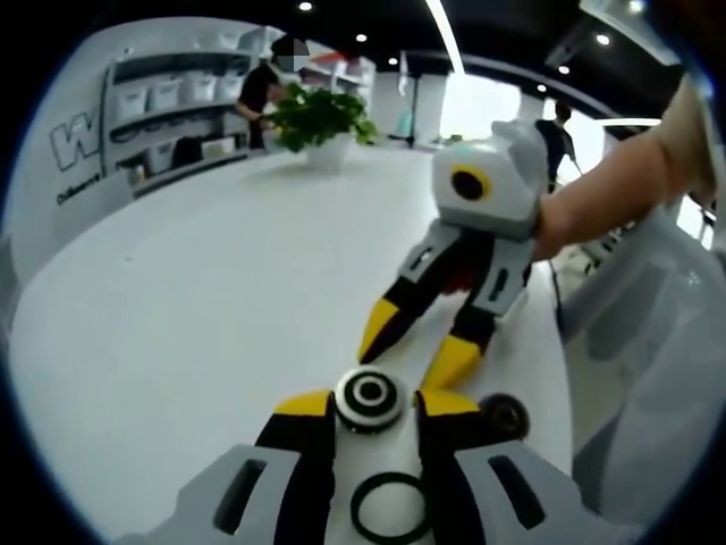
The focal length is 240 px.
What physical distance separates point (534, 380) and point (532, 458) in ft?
0.481

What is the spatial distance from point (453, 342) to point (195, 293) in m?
0.247

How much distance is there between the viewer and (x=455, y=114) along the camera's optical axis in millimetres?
3920

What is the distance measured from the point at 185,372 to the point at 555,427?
0.937 feet

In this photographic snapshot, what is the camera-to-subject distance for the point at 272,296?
0.217 m

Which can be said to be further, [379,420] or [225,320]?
[225,320]

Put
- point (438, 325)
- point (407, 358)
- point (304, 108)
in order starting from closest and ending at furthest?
point (407, 358) < point (438, 325) < point (304, 108)

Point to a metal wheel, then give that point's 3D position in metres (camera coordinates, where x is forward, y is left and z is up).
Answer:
(370,397), at (0.127, 0.001, -0.067)

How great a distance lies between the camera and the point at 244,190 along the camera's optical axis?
0.525 m

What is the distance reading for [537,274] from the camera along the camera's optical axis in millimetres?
294

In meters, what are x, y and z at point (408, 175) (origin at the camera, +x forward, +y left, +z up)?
(0.734, -0.123, 0.342)

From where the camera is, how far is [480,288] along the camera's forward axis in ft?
0.467

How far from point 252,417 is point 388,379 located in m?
0.091

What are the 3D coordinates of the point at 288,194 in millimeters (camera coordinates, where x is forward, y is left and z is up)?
(485, 180, 186)

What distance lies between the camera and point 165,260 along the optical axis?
0.827 feet

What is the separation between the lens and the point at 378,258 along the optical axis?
0.945 feet

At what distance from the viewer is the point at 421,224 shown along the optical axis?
387 millimetres
